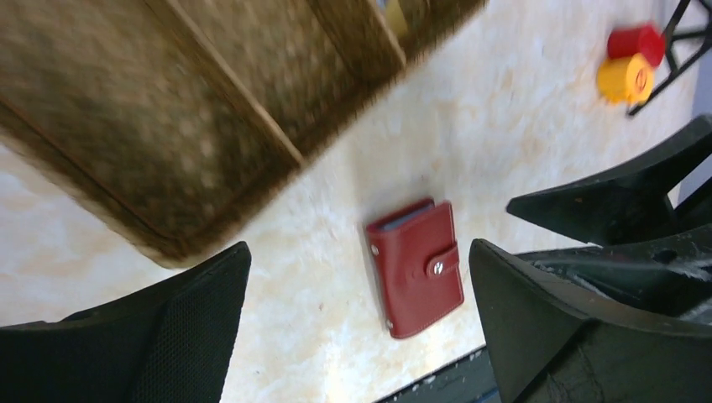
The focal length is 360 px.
The horizontal direction the red leather card holder located at 411,235 must move in the image to reach the yellow toy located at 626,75 is right.
Toward the yellow toy, the red leather card holder located at 411,235 must move in the image in this vertical direction: up.
